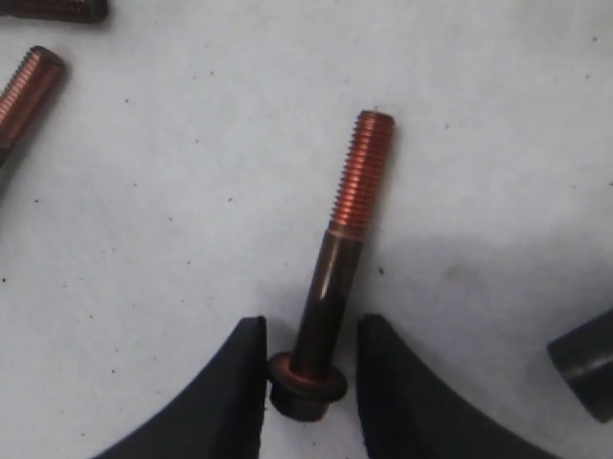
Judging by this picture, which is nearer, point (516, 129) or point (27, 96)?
point (516, 129)

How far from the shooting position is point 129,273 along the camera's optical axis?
0.14 m

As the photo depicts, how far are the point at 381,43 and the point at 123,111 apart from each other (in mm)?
71

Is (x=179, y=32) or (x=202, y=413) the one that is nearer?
(x=202, y=413)

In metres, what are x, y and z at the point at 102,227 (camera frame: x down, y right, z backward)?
(0.006, -0.060, -0.135)

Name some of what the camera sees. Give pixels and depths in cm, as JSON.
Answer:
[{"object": "bolt", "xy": [341, 277], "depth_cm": 10.6}]

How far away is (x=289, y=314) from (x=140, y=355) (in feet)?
0.16

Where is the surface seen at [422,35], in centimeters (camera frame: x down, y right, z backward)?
(-3.8, 2.5, -10.5)

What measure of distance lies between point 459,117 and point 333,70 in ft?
0.10

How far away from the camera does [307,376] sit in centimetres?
10.7

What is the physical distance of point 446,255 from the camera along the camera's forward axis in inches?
4.40

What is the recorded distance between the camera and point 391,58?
4.24 inches

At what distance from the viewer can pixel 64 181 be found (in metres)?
0.14

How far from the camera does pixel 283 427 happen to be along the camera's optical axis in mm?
130

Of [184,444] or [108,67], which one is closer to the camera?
[184,444]

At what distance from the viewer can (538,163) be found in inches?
4.08

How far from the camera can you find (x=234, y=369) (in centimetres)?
8.5

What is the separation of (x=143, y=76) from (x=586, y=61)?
10.5cm
